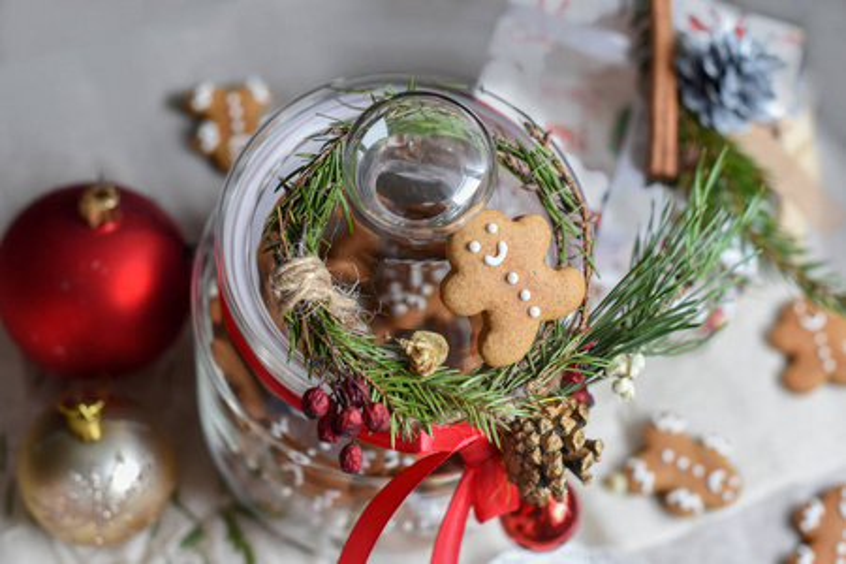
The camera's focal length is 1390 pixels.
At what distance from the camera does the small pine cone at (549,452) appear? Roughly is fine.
Its depth is about 471 mm.
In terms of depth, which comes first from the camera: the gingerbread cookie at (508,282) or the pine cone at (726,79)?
The gingerbread cookie is nearer the lens.
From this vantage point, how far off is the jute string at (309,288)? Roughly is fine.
Somewhere near 458 mm.
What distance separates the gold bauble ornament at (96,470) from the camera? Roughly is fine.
Roughly 598 mm.
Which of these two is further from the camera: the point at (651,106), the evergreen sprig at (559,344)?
The point at (651,106) is further.
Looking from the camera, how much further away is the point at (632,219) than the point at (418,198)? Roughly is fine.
The gap is 207 mm.
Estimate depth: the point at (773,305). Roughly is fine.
About 711 mm.
